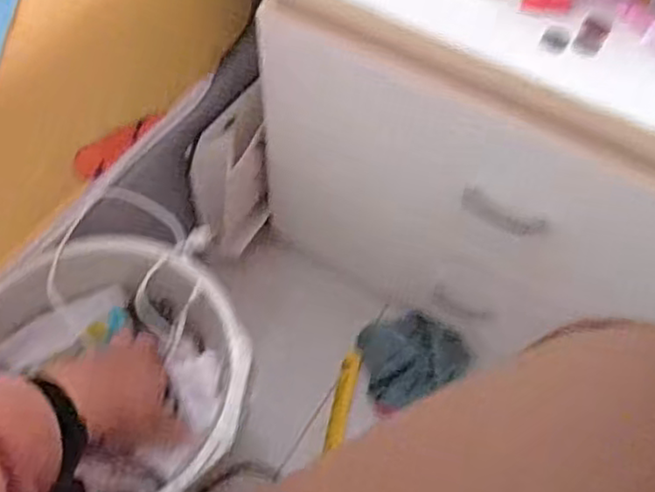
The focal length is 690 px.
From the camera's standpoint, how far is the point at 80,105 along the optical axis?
0.592 meters

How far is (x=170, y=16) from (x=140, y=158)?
14.4 cm

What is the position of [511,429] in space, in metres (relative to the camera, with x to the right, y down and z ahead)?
(0.100, 0.099, 0.383)

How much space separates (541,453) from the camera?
1.230 ft

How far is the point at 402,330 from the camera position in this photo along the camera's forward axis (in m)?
0.853

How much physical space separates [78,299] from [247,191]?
8.62 inches

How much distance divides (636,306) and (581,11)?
0.238 metres

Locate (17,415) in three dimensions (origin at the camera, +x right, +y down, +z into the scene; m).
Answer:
(-0.188, 0.102, 0.426)

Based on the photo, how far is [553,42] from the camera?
48.5 cm

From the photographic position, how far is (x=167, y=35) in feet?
2.156

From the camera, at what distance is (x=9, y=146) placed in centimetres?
53.4

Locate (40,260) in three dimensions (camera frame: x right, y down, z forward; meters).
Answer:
(-0.261, 0.012, 0.631)

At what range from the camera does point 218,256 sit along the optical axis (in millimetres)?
837

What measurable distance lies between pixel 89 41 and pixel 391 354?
499 mm

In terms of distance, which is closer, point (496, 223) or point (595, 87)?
point (595, 87)

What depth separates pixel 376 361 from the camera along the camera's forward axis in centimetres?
85.6

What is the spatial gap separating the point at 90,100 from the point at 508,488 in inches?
18.01

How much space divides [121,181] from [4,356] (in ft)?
0.632

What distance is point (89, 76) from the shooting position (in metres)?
0.584
